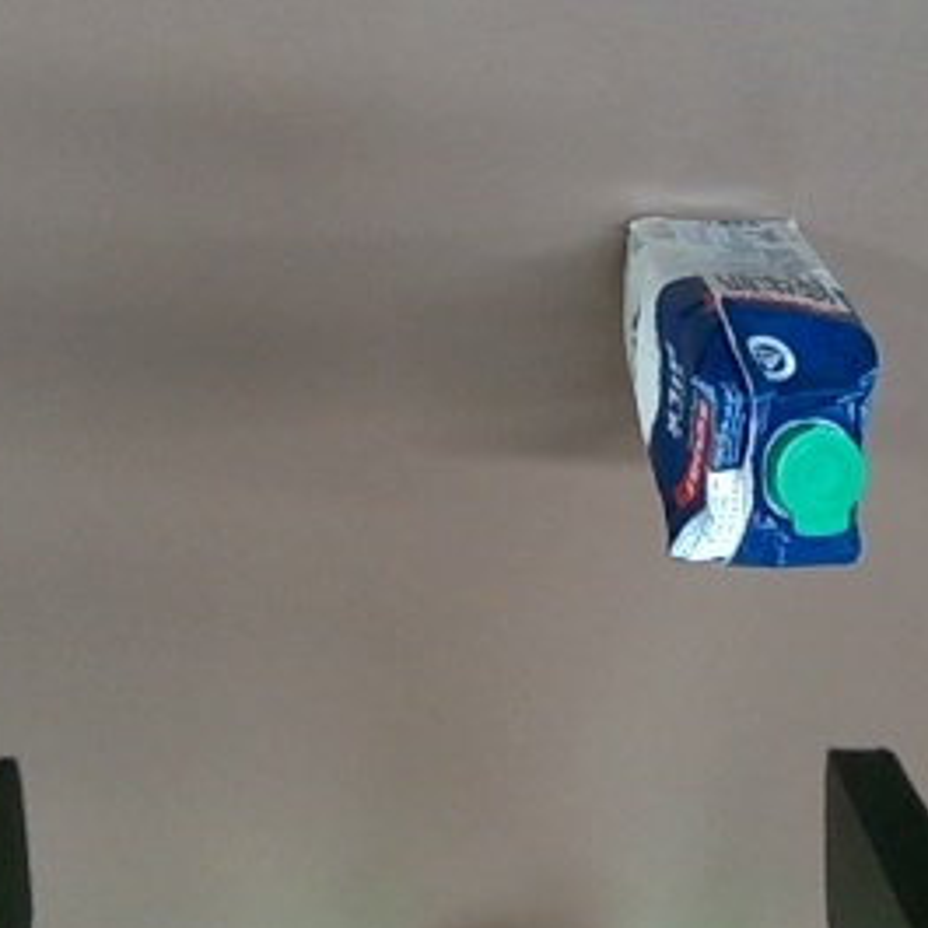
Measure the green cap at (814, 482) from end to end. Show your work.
Real span ~ 3.6 cm
Endpoints: (814, 421), (814, 534)
Span in the image = 534 - 421 = 113 px
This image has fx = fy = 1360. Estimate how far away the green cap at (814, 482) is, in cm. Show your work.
Distance from the camera = focal length * real span / span in the image = 1360 * 3.6 / 113 = 43.3 cm
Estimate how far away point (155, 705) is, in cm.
68.5
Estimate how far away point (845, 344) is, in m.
0.441
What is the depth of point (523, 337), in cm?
63.2
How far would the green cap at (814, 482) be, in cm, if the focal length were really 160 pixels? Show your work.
Distance from the camera = focal length * real span / span in the image = 160 * 3.6 / 113 = 5.1 cm
